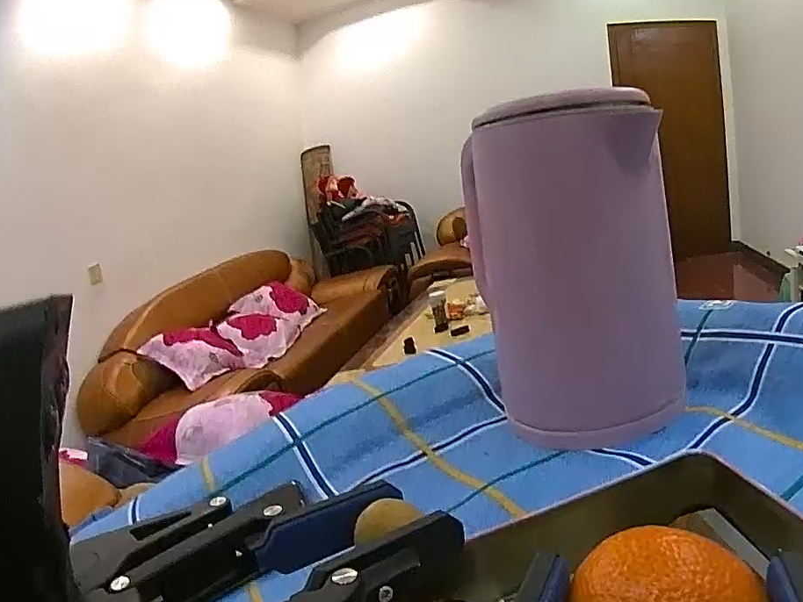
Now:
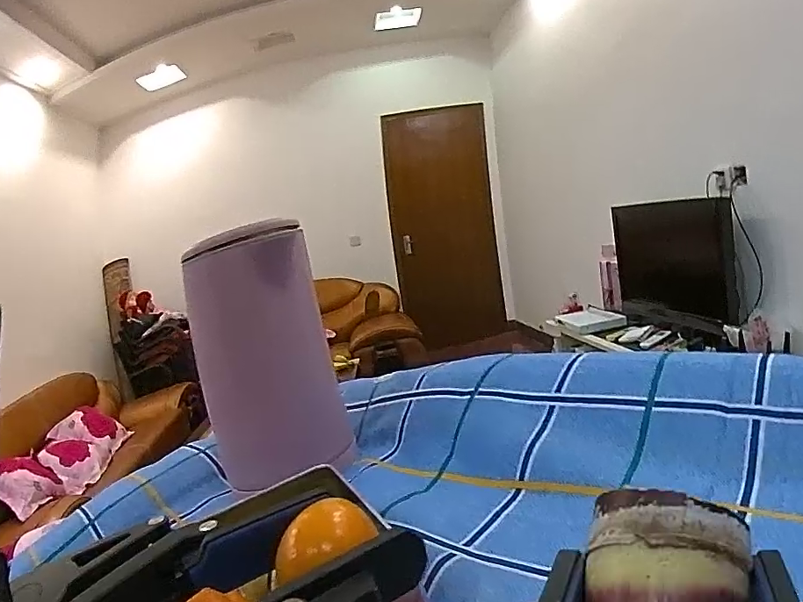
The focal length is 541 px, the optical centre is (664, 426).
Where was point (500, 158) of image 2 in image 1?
[734, 78]
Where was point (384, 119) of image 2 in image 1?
[610, 28]
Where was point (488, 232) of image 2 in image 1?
[717, 151]
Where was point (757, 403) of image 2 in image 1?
out of view
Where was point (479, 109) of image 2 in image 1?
[712, 27]
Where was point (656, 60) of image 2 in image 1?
out of view
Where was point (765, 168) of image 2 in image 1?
out of view
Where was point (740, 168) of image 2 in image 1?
out of view
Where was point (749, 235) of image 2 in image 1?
out of view
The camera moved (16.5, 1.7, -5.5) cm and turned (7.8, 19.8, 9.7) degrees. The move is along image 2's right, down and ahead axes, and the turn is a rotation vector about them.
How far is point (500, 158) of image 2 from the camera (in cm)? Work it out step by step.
Match in image 1: (734, 78)
Lens distortion: too large to triangulate
Depth: about 384.3 cm
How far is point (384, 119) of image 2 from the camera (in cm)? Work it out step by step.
Match in image 1: (610, 28)
Lens distortion: too large to triangulate
Depth: about 337.7 cm
